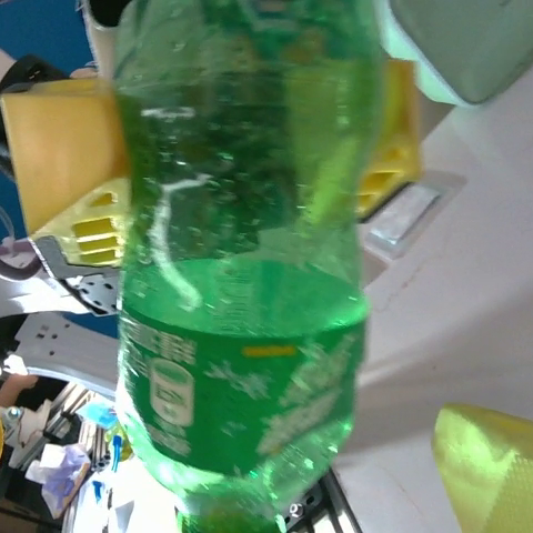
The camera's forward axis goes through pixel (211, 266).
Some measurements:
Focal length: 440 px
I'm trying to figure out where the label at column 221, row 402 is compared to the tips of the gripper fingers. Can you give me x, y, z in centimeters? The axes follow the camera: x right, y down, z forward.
(0.1, -0.6, -0.6)
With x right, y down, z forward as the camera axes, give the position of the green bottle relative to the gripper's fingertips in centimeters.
(0.6, -6.4, -1.4)
